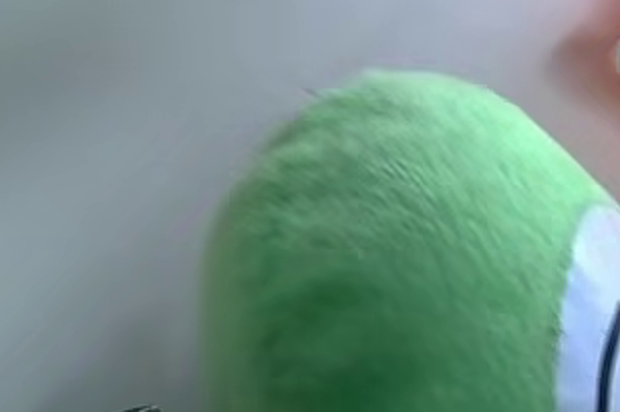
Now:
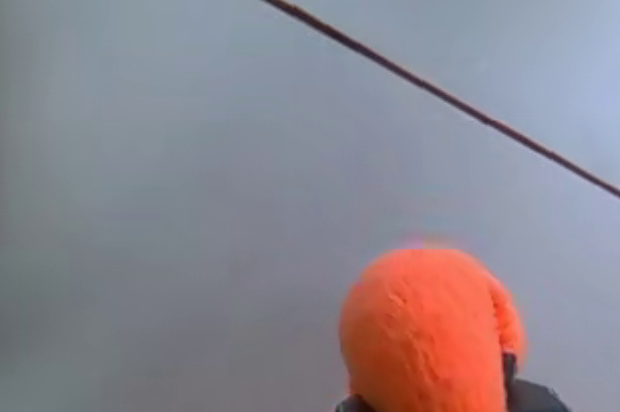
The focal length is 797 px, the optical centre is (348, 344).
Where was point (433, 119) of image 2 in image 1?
out of view
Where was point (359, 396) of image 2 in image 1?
on the gripper
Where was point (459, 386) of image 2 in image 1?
moved
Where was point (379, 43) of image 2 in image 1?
out of view
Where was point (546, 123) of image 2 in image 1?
out of view
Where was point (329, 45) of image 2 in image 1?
out of view
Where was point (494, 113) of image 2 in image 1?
out of view
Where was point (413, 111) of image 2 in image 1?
out of view
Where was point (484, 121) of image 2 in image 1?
out of view
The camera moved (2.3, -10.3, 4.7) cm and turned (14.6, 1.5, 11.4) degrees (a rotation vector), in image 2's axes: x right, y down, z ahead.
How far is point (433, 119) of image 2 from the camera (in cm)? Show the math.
Match in image 1: out of view, so can't triangulate
Estimated depth: about 16.8 cm
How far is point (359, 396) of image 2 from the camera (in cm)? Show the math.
Match in image 1: it moves with the camera, so can't triangulate
Estimated depth: about 8.1 cm
